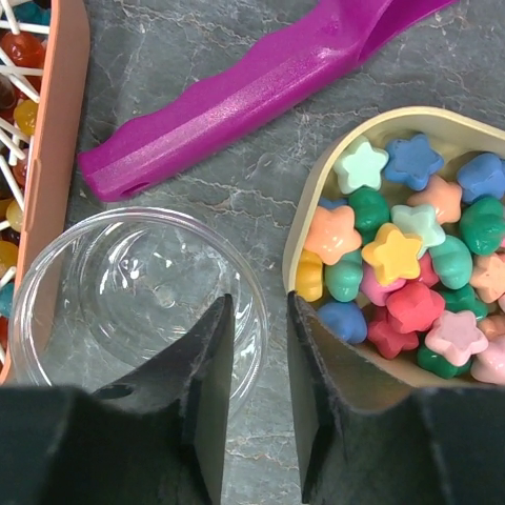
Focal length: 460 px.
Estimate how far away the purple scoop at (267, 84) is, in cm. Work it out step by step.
Real span ~ 2.5 cm
Endpoints: (247, 53), (284, 112)
Span in the image = sqrt((284 - 247)**2 + (112 - 53)**2) = 70 px
Distance from the camera = focal length * real span / span in the image = 460 * 2.5 / 70 = 16.4 cm
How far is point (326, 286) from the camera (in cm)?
19.0
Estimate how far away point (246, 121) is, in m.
0.169
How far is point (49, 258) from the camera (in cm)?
16.1
